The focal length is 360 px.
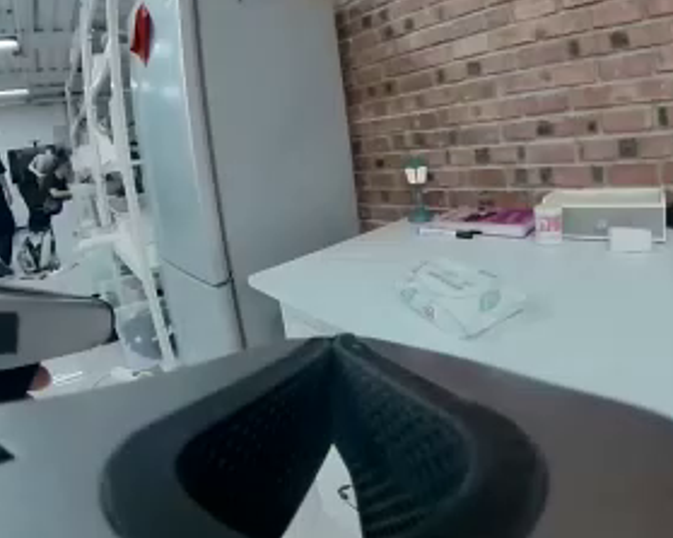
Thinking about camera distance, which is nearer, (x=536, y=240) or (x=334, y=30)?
(x=536, y=240)

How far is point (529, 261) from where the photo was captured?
2.042 feet

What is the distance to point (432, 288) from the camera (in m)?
0.506

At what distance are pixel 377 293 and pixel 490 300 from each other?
0.210 metres

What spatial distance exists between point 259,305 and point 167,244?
37.0 centimetres

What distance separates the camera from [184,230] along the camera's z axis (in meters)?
0.938

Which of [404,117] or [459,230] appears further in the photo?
[404,117]

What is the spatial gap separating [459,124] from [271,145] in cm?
51.8

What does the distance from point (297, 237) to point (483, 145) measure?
57.2 centimetres

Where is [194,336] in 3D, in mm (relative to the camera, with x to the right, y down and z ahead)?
(-453, 231, 1170)

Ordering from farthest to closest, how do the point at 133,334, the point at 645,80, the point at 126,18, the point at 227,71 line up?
the point at 133,334 → the point at 126,18 → the point at 227,71 → the point at 645,80

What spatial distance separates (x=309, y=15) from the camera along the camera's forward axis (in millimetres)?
912

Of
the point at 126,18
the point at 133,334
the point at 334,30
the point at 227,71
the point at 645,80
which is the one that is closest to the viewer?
the point at 645,80

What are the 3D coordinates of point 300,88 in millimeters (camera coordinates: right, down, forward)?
(-105, -512, 950)

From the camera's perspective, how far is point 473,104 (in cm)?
85.1

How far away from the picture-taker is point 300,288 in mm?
686

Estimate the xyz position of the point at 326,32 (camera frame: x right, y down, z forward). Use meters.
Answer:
(-0.029, -0.727, 0.971)

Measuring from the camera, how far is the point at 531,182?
2.706 ft

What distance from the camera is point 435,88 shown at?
0.908 meters

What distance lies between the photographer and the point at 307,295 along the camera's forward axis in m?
0.652

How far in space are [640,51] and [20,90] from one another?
5168 millimetres

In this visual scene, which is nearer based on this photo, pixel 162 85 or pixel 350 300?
pixel 350 300

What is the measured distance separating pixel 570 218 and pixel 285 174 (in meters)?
0.707
